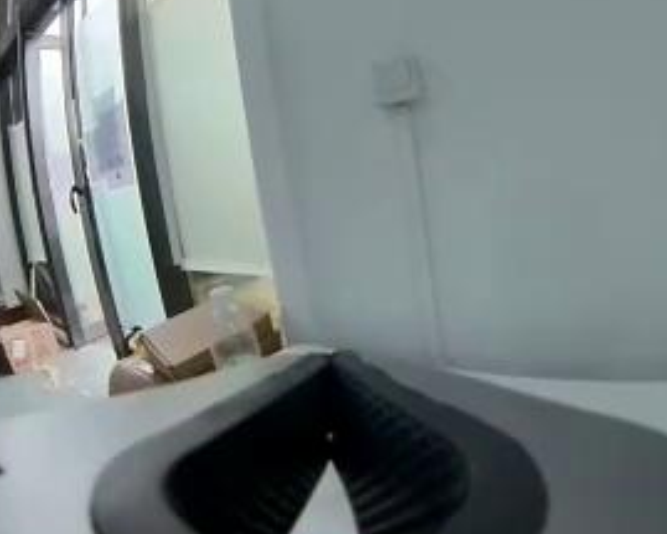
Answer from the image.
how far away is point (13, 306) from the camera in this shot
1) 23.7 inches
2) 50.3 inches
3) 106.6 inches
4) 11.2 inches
3
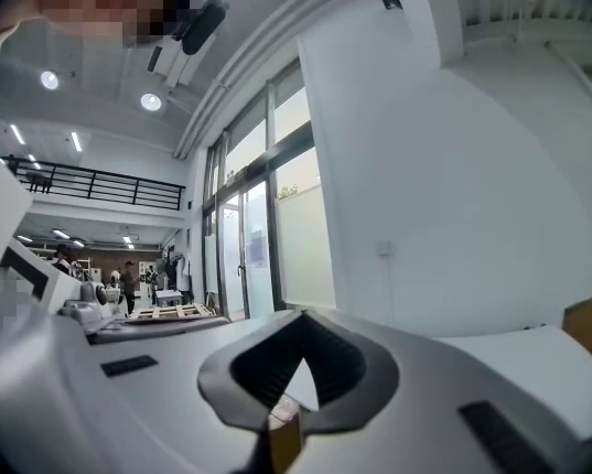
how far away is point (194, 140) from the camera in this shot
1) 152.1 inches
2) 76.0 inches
1
